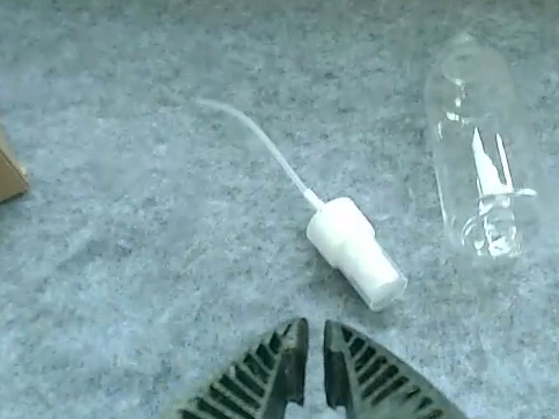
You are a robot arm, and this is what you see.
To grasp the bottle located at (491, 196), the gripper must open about 1.9 inches.
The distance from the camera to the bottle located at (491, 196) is 9.0 inches.
